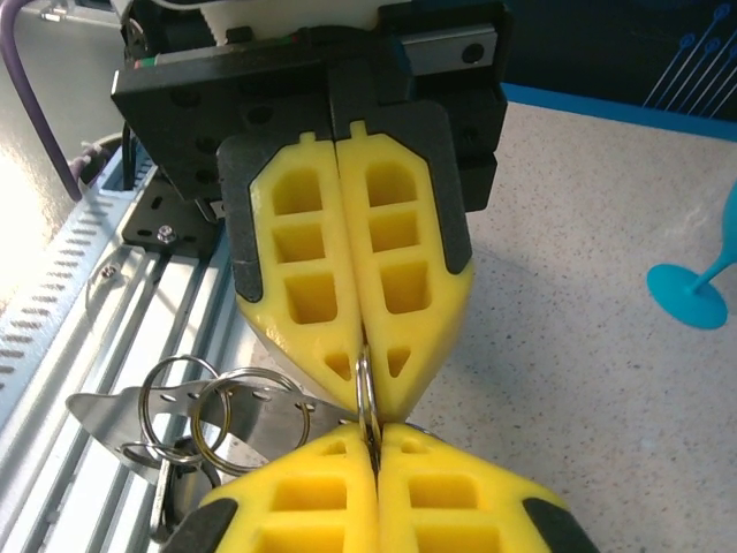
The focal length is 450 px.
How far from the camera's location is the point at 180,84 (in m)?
0.10

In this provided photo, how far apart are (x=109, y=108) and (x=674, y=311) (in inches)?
22.92

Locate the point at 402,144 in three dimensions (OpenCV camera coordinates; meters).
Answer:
(0.007, -0.031, 0.103)

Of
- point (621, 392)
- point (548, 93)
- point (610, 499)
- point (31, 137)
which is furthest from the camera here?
point (548, 93)

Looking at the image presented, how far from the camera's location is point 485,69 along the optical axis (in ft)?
0.42

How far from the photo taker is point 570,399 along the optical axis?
1.071 ft

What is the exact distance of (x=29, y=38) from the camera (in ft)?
1.71

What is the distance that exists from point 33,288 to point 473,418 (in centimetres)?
32.0

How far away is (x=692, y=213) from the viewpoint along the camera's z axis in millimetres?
503

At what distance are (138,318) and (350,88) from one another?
26.9cm

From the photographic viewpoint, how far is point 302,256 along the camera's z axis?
10.3 centimetres

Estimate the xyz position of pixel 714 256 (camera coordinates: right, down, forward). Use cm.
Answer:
(35.4, -2.6, 45.9)

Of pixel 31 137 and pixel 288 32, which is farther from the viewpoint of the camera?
pixel 31 137

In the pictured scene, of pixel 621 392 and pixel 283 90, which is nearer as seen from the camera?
pixel 283 90

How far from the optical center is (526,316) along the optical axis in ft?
1.21

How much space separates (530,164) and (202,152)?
462 mm

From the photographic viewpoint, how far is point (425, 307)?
0.10m
